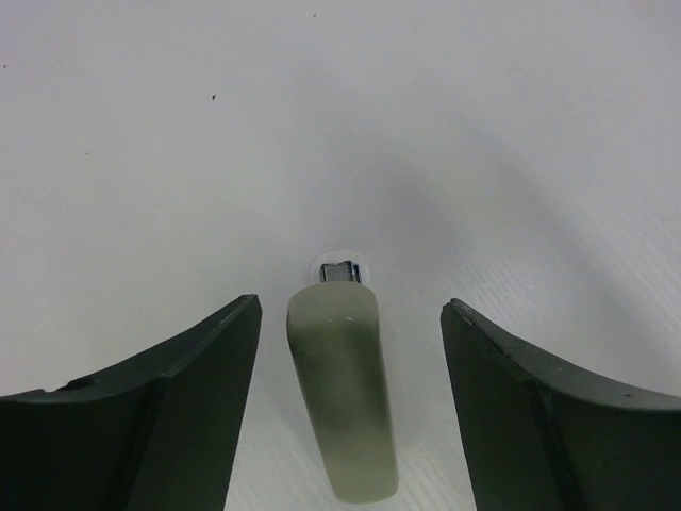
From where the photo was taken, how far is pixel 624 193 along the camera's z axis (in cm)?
21.2

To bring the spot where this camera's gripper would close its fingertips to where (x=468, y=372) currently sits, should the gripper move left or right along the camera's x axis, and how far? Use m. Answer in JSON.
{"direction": "right", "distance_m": 0.033}

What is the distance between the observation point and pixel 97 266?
22.2cm

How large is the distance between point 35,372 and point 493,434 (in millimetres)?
230

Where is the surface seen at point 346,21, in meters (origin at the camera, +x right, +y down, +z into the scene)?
(0.000, -0.136, 0.240)

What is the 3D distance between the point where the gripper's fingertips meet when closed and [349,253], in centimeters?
6.9

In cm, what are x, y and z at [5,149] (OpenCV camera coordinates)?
(-19.8, -6.2, 23.9)

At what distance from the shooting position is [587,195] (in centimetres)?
21.3

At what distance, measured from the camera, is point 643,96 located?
0.725ft

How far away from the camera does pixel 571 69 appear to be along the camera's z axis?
226mm

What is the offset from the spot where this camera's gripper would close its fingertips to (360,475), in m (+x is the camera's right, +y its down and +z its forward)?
(0.004, 0.062, 0.003)

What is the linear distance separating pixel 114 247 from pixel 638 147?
0.285m

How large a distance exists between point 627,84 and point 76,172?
309 millimetres

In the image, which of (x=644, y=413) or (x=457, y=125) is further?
(x=457, y=125)

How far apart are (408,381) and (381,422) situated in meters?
0.065

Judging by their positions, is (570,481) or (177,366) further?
(177,366)

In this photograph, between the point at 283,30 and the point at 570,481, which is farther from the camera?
the point at 283,30

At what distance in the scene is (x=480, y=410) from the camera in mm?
103

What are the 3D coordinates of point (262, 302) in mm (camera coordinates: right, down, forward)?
(-43, 24, 213)

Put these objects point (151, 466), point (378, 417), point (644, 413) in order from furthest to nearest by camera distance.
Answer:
point (378, 417)
point (151, 466)
point (644, 413)

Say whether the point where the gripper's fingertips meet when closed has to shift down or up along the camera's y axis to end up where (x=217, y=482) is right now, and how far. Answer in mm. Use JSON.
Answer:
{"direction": "down", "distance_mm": 38}

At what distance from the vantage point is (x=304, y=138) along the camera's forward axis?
228mm

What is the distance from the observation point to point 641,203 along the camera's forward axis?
0.211 meters

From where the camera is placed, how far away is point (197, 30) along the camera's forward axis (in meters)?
0.245

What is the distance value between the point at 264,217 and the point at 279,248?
1.9 cm

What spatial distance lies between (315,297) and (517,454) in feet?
0.214

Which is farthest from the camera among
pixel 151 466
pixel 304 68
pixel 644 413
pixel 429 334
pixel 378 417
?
pixel 304 68
